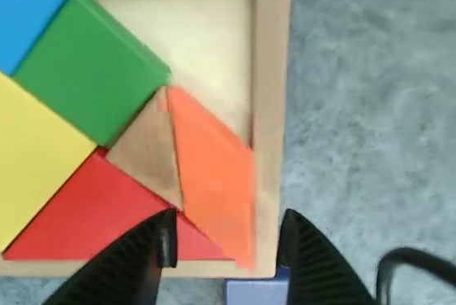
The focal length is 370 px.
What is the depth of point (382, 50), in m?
0.12
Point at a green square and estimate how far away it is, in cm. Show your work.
Position in the image: (90, 77)
Edge pixels: (55, 111), (125, 29)
Apparent size = sqrt((125 - 55)^2 + (111 - 29)^2) = 108 px
True size ≈ 3.5 cm
Distance = focal length * true size / apparent size = 370 * 3.5 / 108 = 12.0 cm
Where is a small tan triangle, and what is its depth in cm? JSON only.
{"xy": [148, 155], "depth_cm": 12.4}
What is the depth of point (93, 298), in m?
0.09
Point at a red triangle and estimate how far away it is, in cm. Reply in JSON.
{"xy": [99, 221], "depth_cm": 13.8}
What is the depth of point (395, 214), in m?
0.14
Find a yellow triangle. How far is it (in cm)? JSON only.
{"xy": [10, 152], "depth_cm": 12.7}
